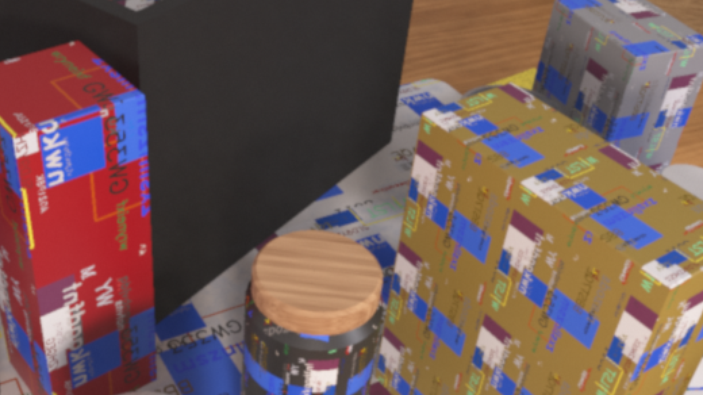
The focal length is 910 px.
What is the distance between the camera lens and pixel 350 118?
2.338ft

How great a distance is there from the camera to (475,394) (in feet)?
1.634

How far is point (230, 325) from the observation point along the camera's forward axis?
60.1cm

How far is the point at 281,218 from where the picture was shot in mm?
683

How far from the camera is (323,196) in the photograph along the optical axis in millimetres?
726

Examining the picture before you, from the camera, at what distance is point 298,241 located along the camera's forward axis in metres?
0.444

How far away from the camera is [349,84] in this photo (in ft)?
2.254
